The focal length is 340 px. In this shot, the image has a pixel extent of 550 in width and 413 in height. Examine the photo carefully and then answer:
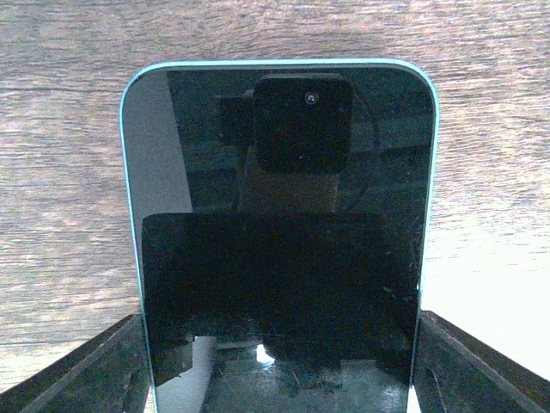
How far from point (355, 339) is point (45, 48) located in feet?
0.345

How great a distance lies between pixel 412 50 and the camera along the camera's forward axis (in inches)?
3.19

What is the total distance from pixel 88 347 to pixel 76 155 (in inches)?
1.87

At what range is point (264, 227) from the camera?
3.18 inches

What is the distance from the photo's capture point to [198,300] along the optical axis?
0.279ft

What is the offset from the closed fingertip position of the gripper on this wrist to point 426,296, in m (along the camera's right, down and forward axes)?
(0.042, -0.010, 0.000)

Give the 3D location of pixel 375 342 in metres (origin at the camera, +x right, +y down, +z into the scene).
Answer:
(0.025, 0.034, 0.086)

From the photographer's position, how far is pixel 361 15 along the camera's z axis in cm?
7.9

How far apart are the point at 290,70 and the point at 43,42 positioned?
2.38 inches

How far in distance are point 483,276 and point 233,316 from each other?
0.070 meters

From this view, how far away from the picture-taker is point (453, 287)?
0.095m

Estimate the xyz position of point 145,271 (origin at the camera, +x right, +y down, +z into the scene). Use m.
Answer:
(-0.033, 0.016, 0.084)

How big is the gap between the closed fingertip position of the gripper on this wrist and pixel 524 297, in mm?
71

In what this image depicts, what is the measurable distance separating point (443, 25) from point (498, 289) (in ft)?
0.237

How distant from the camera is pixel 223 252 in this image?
82 millimetres

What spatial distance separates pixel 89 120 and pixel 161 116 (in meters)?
0.023

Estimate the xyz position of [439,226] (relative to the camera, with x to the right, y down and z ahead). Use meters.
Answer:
(0.044, 0.005, 0.091)

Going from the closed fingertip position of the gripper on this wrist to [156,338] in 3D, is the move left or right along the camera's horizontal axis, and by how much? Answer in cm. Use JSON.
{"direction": "left", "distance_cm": 3.2}

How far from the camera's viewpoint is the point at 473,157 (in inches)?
3.41

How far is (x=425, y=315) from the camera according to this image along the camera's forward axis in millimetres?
87

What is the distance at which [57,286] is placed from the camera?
0.310 ft
